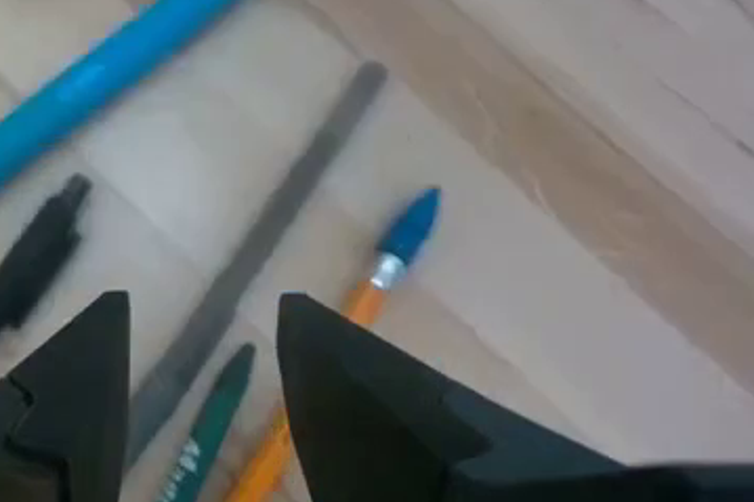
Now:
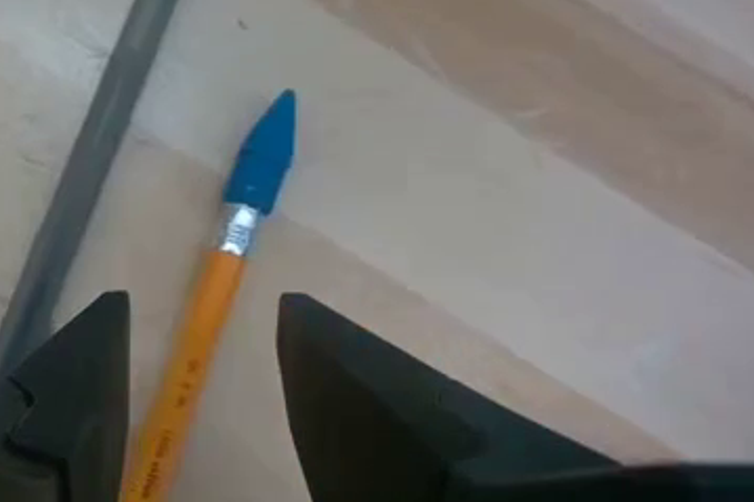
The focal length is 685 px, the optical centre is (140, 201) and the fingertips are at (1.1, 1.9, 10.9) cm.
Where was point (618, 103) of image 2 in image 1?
[679, 262]
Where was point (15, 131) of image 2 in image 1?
[237, 167]
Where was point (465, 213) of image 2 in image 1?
[551, 310]
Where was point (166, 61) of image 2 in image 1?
[351, 147]
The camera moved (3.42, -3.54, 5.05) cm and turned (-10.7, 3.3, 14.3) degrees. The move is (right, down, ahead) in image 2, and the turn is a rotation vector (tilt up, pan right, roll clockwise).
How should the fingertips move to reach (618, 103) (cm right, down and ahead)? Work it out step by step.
Same point in image 1: (679, 262)
Lens distortion: small
With the camera's turn undone = (679, 262) rotated by (10.7, -3.3, -14.3) degrees = (610, 8)
Disparity in y = 8 - 103 = -95 px
Pixels from centre = 8 - 201 = -193 px
Depth = (focal length * move down - pixels from centre * move ahead) / disparity = (685 * (-3.54) - (-193) * 5.05) / (-95) = (-2424.9 - (-974.65)) / (-95) = -1450.25 / (-95) = 15.3 cm
Right of the camera: about 10.9 cm
Down from the camera: about -2.2 cm
Offset = (right, down, depth) - fingertips = (10.9, -2.2, 15.3) - (1.1, 1.9, 10.9) = (9.8, -4.1, 4.4) cm
Between the fingers? no
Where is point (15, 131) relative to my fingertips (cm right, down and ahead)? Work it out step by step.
Same point in image 1: (237, 167)
Lens distortion: small
With the camera's turn undone = (237, 167) rotated by (10.7, -3.3, -14.3) degrees = (172, 19)
Disparity in x = 172 - 15 = 157 px
Pixels from centre = 172 - 140 = 32 px
Depth = (focal length * move right - pixels from centre * move ahead) / disparity = (685 * 3.42 - 32 * 5.05) / 157 = (2342.7 - 161.6) / 157 = 2181.1 / 157 = 13.9 cm
Right of the camera = (x - centre x) * depth / focal length = (15 - 140) * 13.9 / 685 = -2.5 cm
Down from the camera = (y - centre y) * depth / focal length = (131 - 201) * 13.9 / 685 = -1.4 cm
Offset = (right, down, depth) - fingertips = (-2.5, -1.4, 13.9) - (1.1, 1.9, 10.9) = (-3.6, -3.3, 3.0) cm
Between the fingers? no
